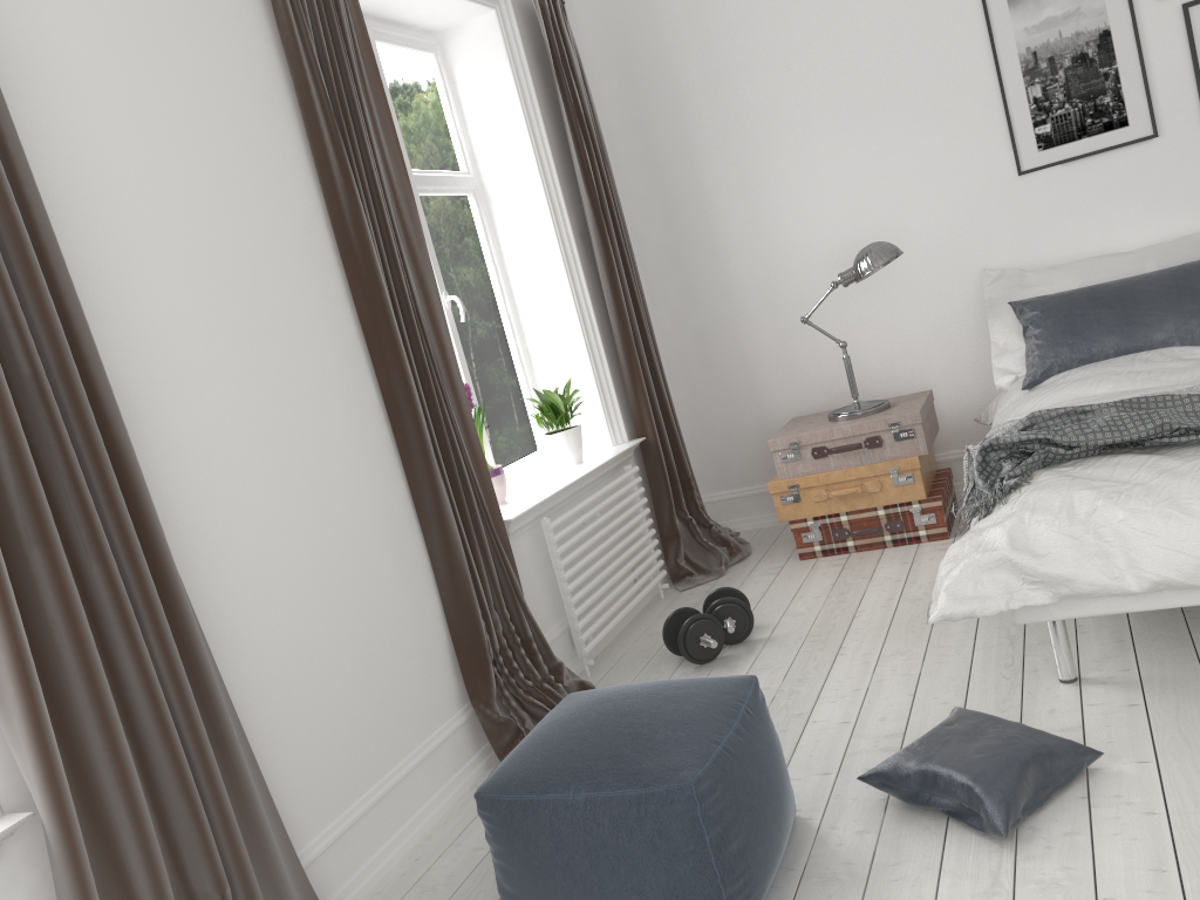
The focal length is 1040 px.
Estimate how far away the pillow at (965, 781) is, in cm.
236.0
